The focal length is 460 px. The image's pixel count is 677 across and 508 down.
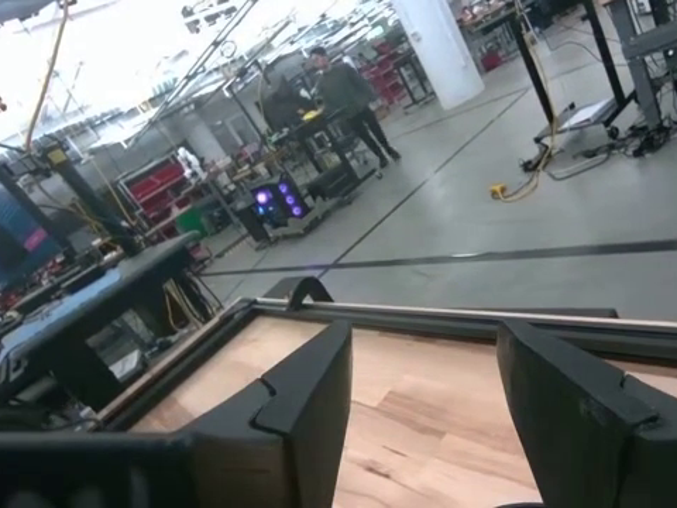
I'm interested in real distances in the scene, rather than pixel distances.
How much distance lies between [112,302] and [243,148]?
13.813 feet

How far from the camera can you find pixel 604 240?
6.391 ft

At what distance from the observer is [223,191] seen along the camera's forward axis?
5.058 metres

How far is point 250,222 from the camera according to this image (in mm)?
5232

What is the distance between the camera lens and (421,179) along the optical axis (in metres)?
4.337

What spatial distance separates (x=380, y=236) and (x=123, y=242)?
2.333 metres

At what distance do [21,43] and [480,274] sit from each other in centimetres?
369.5

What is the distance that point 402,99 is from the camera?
5.600 meters

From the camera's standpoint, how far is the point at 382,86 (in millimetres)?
5444

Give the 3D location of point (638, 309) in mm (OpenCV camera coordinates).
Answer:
(1052, 196, 1501)

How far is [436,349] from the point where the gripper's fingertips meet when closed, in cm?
36.2

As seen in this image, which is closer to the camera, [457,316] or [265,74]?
[457,316]

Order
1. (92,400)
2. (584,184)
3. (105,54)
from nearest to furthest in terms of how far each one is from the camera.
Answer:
(92,400) < (584,184) < (105,54)

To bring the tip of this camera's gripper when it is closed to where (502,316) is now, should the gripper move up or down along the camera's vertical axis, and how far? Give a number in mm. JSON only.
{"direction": "down", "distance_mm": 40}

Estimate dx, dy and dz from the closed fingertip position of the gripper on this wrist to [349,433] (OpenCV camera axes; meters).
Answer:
(-0.010, 0.145, 0.307)

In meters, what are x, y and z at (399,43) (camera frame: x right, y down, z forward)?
(0.750, -2.540, 5.456)

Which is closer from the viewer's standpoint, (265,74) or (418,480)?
(418,480)

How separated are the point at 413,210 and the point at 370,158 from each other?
189.9 cm

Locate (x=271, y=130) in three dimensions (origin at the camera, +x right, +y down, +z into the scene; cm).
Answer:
(-68.8, -129.5, 489.2)

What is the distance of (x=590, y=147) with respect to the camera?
2875 millimetres

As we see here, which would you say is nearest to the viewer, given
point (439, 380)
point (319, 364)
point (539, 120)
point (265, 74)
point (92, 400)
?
point (319, 364)

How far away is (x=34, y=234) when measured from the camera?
3.064 feet

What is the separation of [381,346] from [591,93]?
12.220 ft

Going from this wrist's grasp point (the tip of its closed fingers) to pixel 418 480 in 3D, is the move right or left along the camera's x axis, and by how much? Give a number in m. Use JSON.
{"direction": "right", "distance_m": 0.038}

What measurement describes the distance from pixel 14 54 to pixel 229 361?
3.966m

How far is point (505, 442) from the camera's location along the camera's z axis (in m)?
0.311

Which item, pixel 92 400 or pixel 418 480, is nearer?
pixel 418 480
